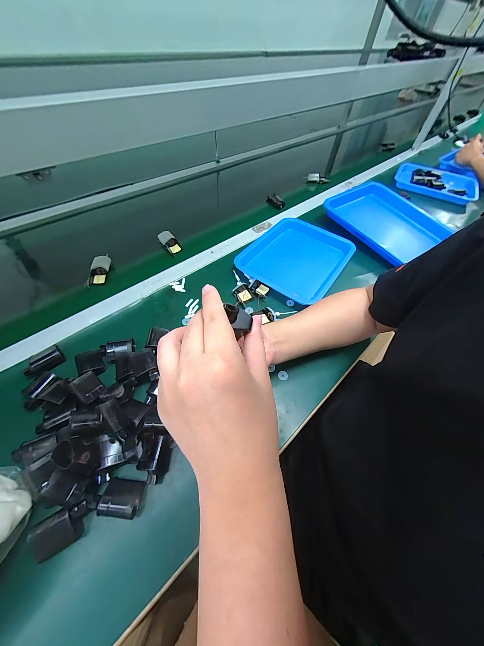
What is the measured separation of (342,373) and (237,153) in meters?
1.04

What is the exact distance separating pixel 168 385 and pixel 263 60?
106.6 centimetres

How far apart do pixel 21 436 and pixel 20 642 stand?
0.20 metres

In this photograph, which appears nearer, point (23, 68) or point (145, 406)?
point (145, 406)

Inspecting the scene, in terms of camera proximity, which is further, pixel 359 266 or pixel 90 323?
pixel 359 266

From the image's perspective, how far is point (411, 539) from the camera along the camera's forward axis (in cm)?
18.4

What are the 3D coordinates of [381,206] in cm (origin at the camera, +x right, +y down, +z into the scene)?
(46.5, -38.6, 72.9)

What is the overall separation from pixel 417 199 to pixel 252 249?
712 millimetres

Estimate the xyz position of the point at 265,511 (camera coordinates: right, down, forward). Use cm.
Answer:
(1.5, 11.6, 13.5)

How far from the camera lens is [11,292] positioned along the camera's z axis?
34.81 inches

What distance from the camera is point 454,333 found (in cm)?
20.9

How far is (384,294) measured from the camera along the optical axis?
0.35 m

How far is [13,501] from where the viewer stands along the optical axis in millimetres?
250

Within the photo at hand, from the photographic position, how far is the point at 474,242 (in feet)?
0.73

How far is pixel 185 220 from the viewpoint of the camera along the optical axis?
1061 millimetres

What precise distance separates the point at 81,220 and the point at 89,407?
0.65 metres

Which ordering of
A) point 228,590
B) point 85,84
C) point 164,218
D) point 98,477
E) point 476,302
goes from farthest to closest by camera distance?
point 164,218
point 85,84
point 98,477
point 476,302
point 228,590

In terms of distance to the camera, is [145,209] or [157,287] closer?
[157,287]

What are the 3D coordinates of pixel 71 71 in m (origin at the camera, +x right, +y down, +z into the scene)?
(-0.348, -0.512, 0.447)

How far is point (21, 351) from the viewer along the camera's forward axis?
0.39 m

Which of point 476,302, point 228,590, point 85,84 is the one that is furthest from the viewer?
point 85,84

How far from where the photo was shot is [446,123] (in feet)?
4.54

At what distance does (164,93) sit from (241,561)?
54.4 centimetres
